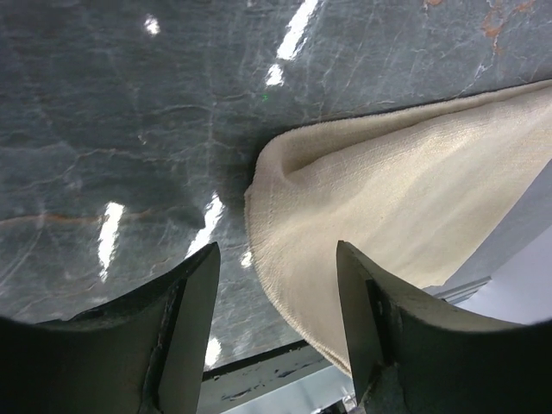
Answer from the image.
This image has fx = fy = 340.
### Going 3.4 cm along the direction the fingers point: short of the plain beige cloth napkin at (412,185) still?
Yes

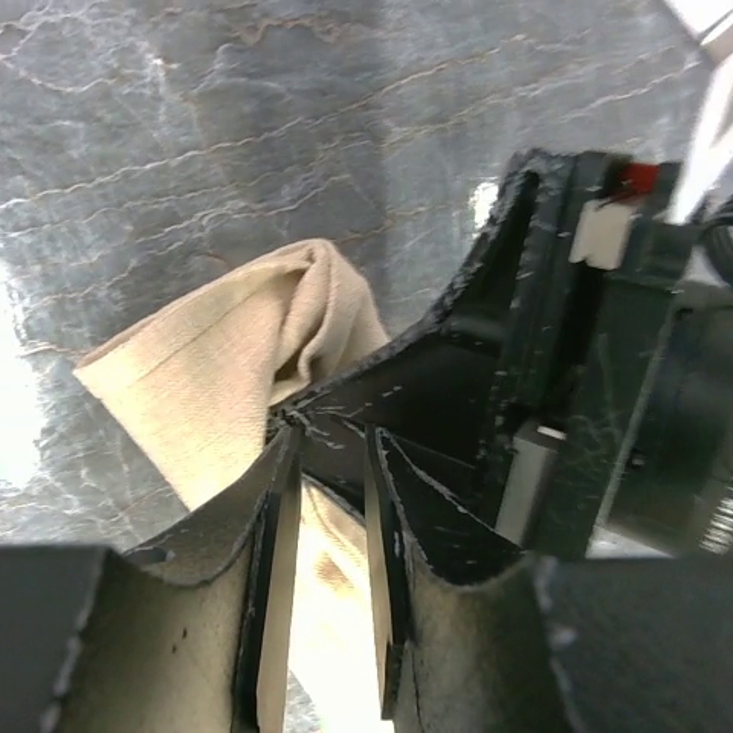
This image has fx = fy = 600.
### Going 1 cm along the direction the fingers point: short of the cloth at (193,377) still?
Yes

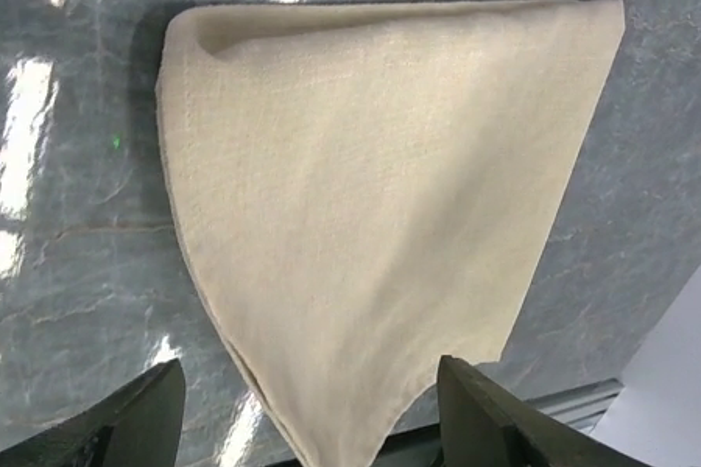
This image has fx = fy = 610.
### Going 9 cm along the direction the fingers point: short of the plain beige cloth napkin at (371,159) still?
Yes

